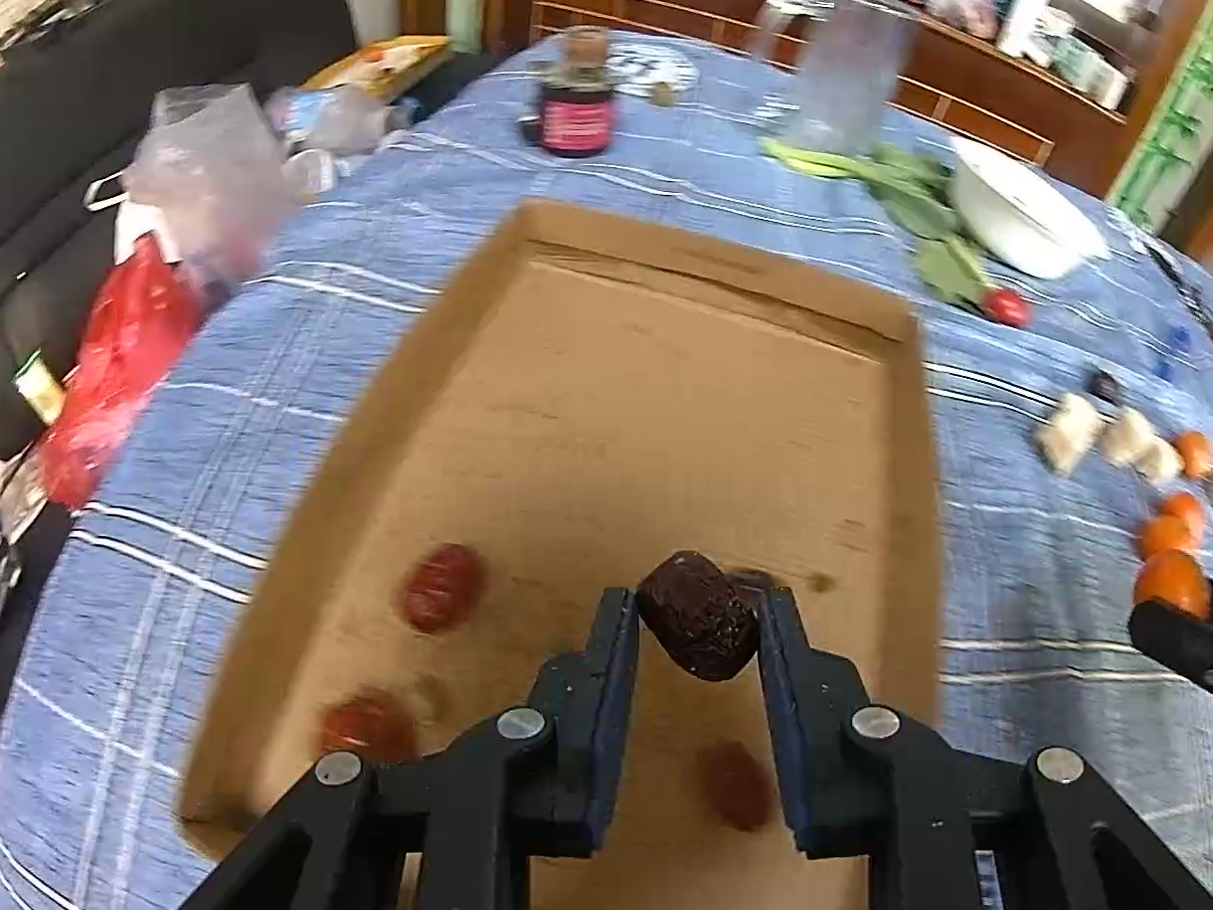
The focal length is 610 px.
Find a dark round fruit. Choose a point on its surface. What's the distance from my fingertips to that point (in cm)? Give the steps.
Where the fingertips would meet: at (697, 603), depth ≈ 13.1 cm
Dark round fruit: at (687, 599), depth ≈ 11.6 cm
Ahead = object depth − fingertip depth = 11.6 − 13.1 = -1.5 cm
Right of the fingertips ≈ -0.2 cm
Down from the fingertips ≈ -0.5 cm
Straight-line distance = √(ahead² + right² + down²) = √((-1.5)² + (-0.2)² + (-0.5)²) = 1.6 cm
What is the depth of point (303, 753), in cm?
14.7
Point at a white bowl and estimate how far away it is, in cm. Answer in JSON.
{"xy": [1007, 204], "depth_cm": 36.5}
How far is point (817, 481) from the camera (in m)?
0.253
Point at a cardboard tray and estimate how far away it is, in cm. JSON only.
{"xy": [609, 397], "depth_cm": 25.8}
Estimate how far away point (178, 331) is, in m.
0.462
